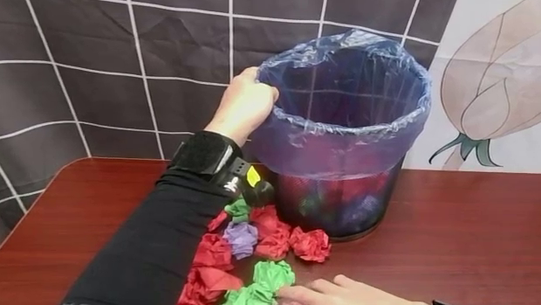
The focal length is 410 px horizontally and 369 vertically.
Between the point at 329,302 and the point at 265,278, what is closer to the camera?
the point at 329,302

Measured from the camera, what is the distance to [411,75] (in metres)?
0.561

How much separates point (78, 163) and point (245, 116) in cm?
44.3

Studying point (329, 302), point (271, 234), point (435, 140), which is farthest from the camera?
point (435, 140)

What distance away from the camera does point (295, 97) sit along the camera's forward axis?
632 millimetres

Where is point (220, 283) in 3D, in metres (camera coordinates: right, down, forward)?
(-0.062, 0.187, 0.558)

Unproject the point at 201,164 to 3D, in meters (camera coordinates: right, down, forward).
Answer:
(-0.063, 0.012, 0.409)

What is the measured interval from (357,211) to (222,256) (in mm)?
200

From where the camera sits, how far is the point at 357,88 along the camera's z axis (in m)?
0.635

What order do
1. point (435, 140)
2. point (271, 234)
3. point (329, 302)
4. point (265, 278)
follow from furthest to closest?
point (435, 140) > point (271, 234) > point (265, 278) > point (329, 302)

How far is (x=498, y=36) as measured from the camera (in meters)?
0.546

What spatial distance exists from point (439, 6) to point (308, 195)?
1.135 ft

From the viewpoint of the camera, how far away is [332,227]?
61.8 cm

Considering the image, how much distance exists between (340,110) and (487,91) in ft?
0.811

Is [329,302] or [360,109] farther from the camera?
[360,109]

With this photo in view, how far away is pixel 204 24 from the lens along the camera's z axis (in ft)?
1.900

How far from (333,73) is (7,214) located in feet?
1.974

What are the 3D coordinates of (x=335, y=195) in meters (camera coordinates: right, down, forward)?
(0.089, 0.066, 0.555)

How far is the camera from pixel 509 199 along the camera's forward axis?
676 millimetres

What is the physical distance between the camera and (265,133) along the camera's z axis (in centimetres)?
51.5

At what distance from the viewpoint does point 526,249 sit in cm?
59.0

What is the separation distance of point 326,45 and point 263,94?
0.596 feet
